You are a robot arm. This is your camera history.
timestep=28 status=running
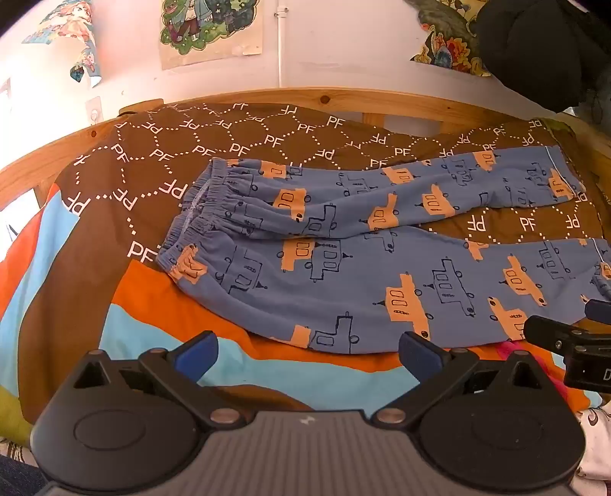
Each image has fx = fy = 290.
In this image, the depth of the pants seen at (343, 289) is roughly 30.0 cm.
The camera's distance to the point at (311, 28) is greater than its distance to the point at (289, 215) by 13.8 cm.
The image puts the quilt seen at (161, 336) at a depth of 22.2 cm.
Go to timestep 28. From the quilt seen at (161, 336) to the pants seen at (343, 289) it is 18.8 cm.
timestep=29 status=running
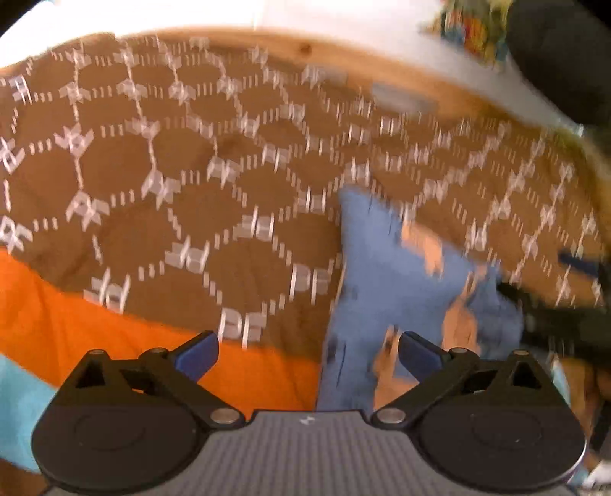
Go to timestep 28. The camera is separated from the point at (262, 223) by 33.1 cm.
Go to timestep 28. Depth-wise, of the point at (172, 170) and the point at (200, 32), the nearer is the point at (172, 170).
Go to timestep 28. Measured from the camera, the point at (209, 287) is 26.8 cm away.
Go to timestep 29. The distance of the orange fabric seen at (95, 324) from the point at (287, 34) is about 48.5 cm.
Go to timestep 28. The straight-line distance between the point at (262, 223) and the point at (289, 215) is 3.4 cm.
